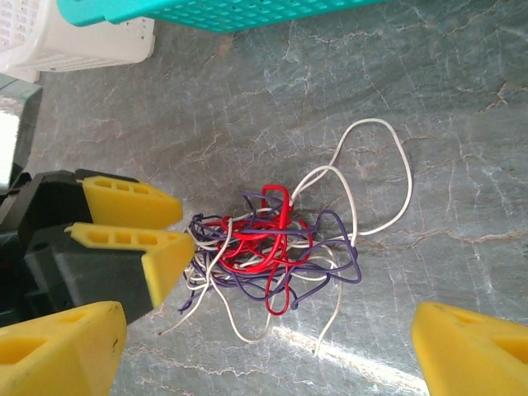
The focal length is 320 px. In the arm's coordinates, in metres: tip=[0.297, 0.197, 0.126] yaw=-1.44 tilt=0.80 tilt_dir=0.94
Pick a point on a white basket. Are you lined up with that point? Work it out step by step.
White basket: pixel (39, 41)
Going straight down, the gripper lands at: (384, 267)
Error right in the image ≈ -0.184 m
Error up in the image ≈ 0.143 m
Image right, in the arm's axes = (cos(yaw), sin(yaw)) = (cos(-1.44), sin(-1.44)) = (0.130, -0.991)
Image up, in the arm's axes = (-sin(yaw), cos(yaw)) = (0.991, 0.130)
Move = error right × image right + error up × image up = -0.184 × (0.130, -0.991) + 0.143 × (0.991, 0.130) = (0.118, 0.201) m
New position = tip + move = (0.297, 0.197) + (0.118, 0.201) = (0.415, 0.398) m
Length of the move = √(0.118² + 0.201²) = 0.233 m
Lined up (within 0.02 m)? 0.233 ≥ 0.02, so no
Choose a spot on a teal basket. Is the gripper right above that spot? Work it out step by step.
Teal basket: pixel (217, 16)
Going straight down, the gripper lands at: (384, 267)
Error right in the image ≈ -0.083 m
Error up in the image ≈ 0.154 m
Image right, in the arm's axes = (cos(yaw), sin(yaw)) = (cos(-1.44), sin(-1.44)) = (0.130, -0.991)
Image up, in the arm's axes = (-sin(yaw), cos(yaw)) = (0.991, 0.130)
Move = error right × image right + error up × image up = -0.083 × (0.130, -0.991) + 0.154 × (0.991, 0.130) = (0.142, 0.102) m
New position = tip + move = (0.297, 0.197) + (0.142, 0.102) = (0.439, 0.299) m
Length of the move = √(0.142² + 0.102²) = 0.175 m
Lined up (within 0.02 m)? 0.175 ≥ 0.02, so no
